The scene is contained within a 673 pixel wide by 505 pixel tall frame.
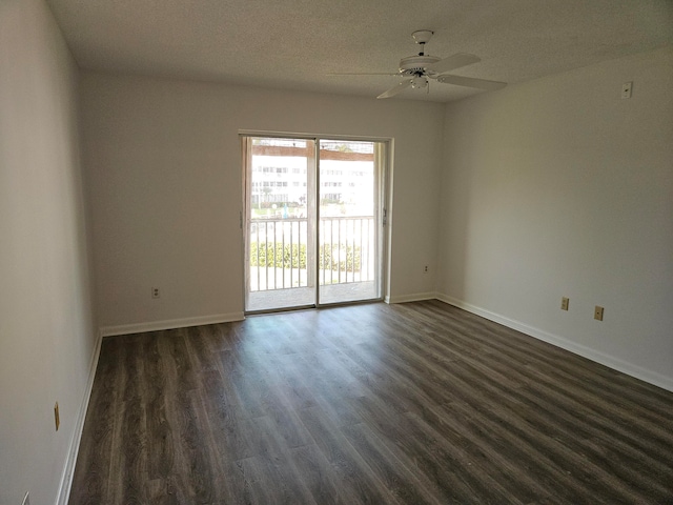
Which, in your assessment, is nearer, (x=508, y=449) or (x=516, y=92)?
(x=508, y=449)

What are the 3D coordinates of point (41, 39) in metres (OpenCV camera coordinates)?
(-1.48, -1.06, 2.15)

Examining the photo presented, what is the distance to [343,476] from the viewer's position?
2137 mm

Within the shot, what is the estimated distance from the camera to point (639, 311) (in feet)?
10.7

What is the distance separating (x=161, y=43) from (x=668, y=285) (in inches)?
157

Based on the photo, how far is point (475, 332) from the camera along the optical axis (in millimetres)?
4250

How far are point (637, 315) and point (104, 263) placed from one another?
4543 mm

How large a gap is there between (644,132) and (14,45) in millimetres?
3811

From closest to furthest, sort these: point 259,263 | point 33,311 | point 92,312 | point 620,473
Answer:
point 33,311 < point 620,473 < point 92,312 < point 259,263

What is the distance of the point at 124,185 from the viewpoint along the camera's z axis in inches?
157

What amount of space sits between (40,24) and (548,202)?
394 centimetres

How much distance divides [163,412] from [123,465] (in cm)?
52

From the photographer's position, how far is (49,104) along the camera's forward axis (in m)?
2.29

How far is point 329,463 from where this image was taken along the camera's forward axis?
2234mm

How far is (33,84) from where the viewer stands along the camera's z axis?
1.91m

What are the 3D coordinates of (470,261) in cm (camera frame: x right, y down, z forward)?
(156, 10, 498)

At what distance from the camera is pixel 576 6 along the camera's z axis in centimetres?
233

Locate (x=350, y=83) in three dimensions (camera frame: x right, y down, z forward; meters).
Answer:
(0.14, -1.62, 4.11)

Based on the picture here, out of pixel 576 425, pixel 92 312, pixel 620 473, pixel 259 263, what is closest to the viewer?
pixel 620 473

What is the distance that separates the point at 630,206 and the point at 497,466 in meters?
2.30

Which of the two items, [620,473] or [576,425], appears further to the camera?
[576,425]

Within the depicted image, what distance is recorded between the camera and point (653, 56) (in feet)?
10.1

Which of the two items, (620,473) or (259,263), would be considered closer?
(620,473)
